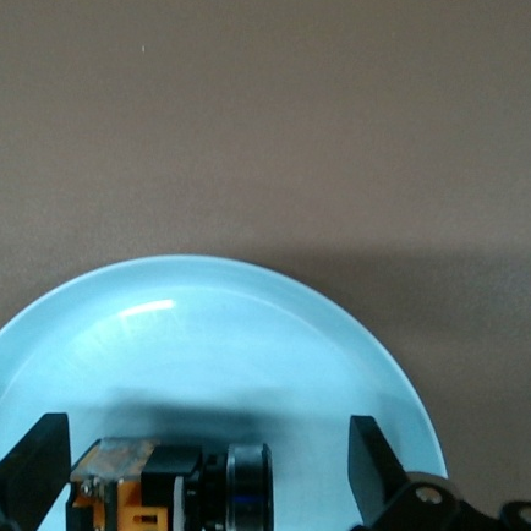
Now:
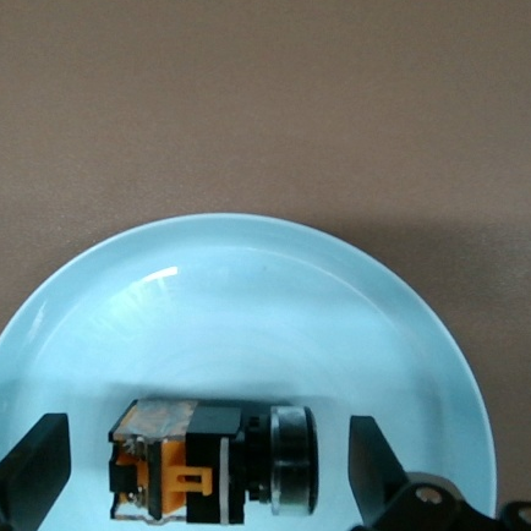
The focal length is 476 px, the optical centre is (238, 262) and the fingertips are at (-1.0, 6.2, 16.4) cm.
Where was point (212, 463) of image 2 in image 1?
[167, 503]
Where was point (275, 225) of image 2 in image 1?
[234, 266]
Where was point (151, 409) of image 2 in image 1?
[113, 448]
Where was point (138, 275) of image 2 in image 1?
[102, 316]
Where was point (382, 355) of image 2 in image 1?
[339, 391]
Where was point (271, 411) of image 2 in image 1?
[228, 449]
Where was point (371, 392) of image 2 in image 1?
[328, 427]
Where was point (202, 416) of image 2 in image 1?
[160, 456]
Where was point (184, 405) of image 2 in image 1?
[145, 444]
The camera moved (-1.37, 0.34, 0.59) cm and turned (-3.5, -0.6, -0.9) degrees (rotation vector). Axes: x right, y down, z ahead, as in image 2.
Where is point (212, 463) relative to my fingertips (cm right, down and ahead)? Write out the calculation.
Match in image 1: (167, 503)
Lens distortion: small
Corrected for the turn = (167, 503) rotated by (3.5, 0.6, 0.9) degrees = (171, 466)
Disparity in x = 171 - 212 = -41 px
Pixels from centre = 171 - 238 = -67 px
Depth = (focal length * move right - pixels from centre * move ahead) / disparity = (476 * (-1.37) - (-67) * 0.59) / (-41) = (-652.12 - (-39.53)) / (-41) = -612.59 / (-41) = 14.9 cm
Right of the camera = (x - centre x) * depth / focal length = (212 - 238) * 14.9 / 476 = -0.8 cm
Down from the camera = (y - centre y) * depth / focal length = (463 - 262) * 14.9 / 476 = 6.3 cm
From the fingertips = (right, down, depth) - fingertips = (-0.8, 6.3, 14.9) - (-1.0, 6.2, 16.4) = (0.2, 0.1, -1.5) cm
Between the fingers? yes
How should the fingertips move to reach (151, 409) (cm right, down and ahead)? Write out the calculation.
Match in image 1: (113, 448)
Lens distortion: small
Corrected for the turn = (113, 448) rotated by (3.5, 0.6, 0.9) degrees = (118, 413)
Disparity in x = 118 - 151 = -33 px
Pixels from centre = 118 - 238 = -120 px
Depth = (focal length * move right - pixels from centre * move ahead) / disparity = (476 * (-1.37) - (-120) * 0.59) / (-33) = (-652.12 - (-70.8)) / (-33) = -581.32 / (-33) = 17.6 cm
Right of the camera = (x - centre x) * depth / focal length = (151 - 238) * 17.6 / 476 = -3.2 cm
Down from the camera = (y - centre y) * depth / focal length = (409 - 262) * 17.6 / 476 = 5.4 cm
From the fingertips = (right, down, depth) - fingertips = (-3.2, 5.4, 17.6) - (-1.0, 6.2, 16.4) = (-2.2, -0.8, 1.2) cm
Between the fingers? maybe
